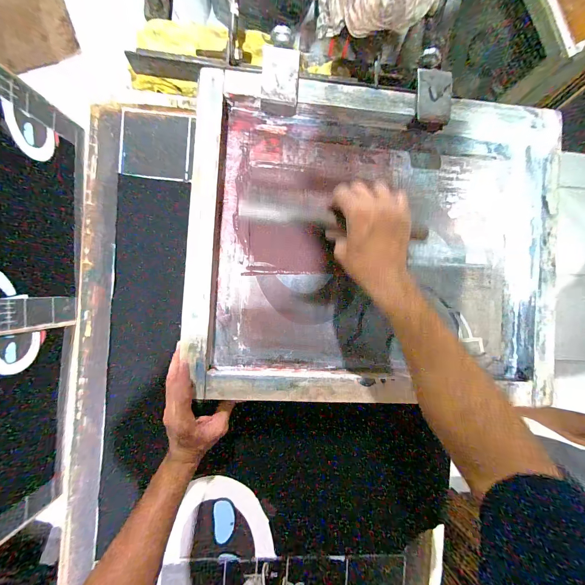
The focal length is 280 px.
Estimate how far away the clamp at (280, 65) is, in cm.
41.6
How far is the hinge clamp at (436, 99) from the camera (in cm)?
42.3
